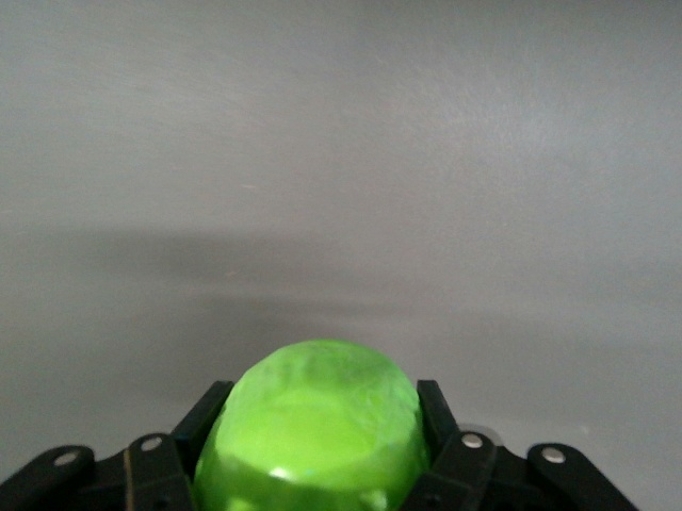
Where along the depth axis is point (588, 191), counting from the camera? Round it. 0.27 meters
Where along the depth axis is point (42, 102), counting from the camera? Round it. 0.26 meters
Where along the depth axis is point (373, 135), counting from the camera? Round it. 0.26 meters
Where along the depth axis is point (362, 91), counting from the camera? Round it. 0.26 meters
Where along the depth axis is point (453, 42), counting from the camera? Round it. 0.25 meters
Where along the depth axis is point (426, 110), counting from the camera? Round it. 0.26 meters
